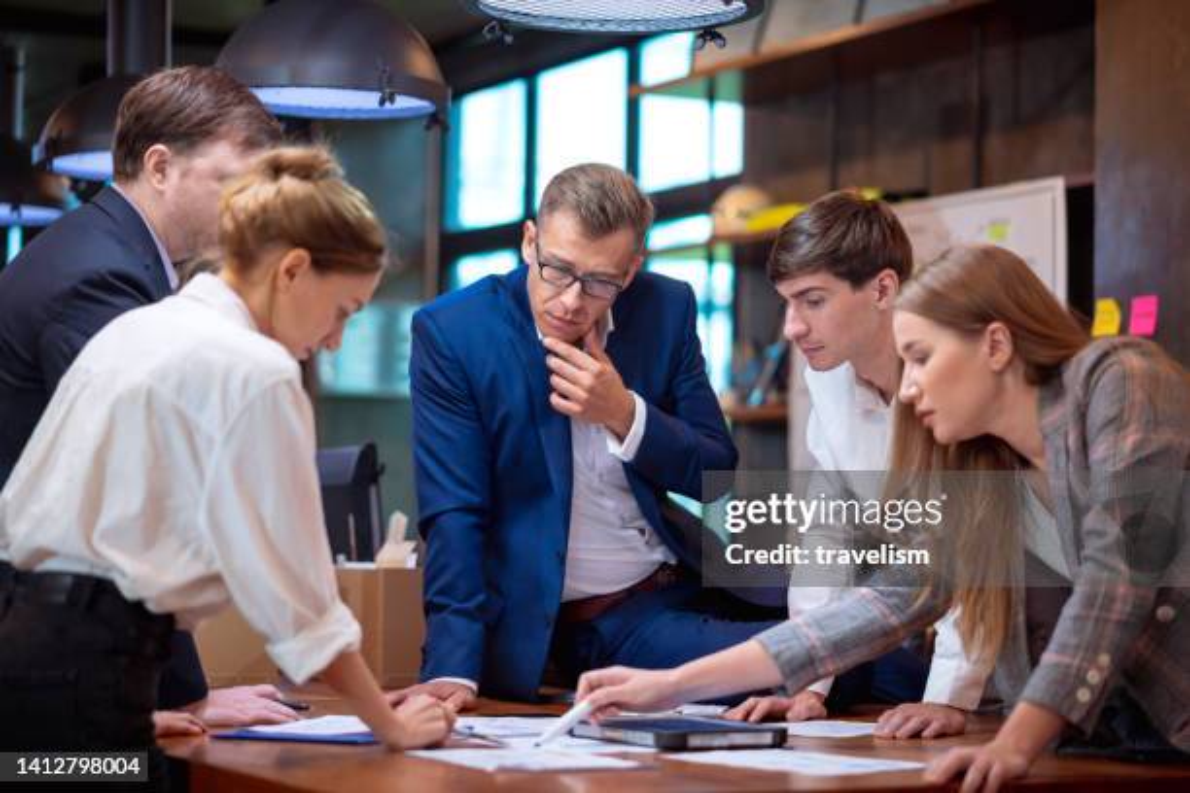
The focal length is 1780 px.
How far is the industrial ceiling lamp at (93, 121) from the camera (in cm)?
446.9
